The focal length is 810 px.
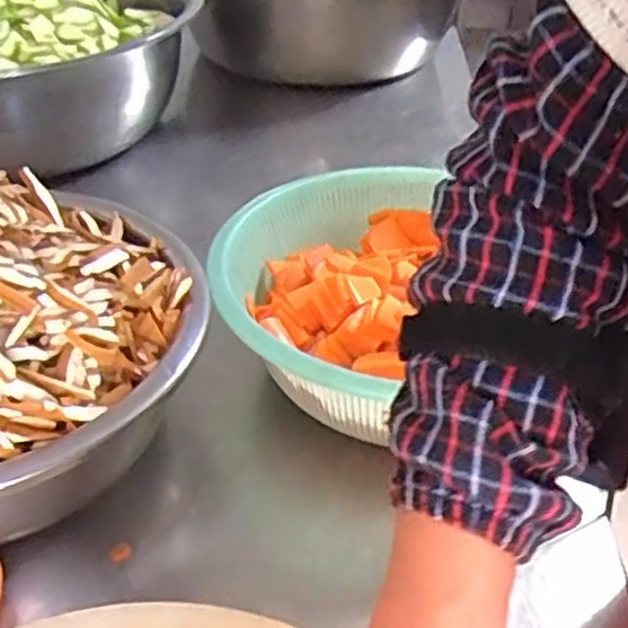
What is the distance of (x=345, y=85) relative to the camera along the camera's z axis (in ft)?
4.358

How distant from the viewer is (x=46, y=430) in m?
0.503

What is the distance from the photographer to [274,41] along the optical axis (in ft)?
3.917

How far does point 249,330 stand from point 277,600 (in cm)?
19.6

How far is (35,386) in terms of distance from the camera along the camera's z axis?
502mm

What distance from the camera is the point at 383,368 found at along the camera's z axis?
0.627 meters

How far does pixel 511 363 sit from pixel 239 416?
416mm

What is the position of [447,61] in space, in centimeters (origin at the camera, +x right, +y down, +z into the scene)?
(22.1, -42.0, 138.3)

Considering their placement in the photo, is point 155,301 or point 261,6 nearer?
point 155,301

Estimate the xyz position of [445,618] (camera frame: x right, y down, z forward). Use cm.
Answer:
(4.8, 11.2, 29.4)

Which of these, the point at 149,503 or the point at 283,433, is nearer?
the point at 149,503

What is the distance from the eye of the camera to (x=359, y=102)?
1.314m

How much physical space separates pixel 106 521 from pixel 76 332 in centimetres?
14.1

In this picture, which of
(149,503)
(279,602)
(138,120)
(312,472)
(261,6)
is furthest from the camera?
(261,6)

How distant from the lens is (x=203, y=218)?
0.978 meters

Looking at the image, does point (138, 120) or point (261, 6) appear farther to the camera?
point (261, 6)

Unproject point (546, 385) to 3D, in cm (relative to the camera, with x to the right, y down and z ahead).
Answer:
(8.8, 2.7, 30.9)

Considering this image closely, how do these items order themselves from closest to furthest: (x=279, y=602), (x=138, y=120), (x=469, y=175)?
(x=469, y=175) < (x=279, y=602) < (x=138, y=120)

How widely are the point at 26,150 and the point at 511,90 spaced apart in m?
0.812

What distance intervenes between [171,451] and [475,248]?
15.15 inches

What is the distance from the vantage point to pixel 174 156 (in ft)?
3.666

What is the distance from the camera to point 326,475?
65.4 centimetres

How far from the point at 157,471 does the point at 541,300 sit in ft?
1.289
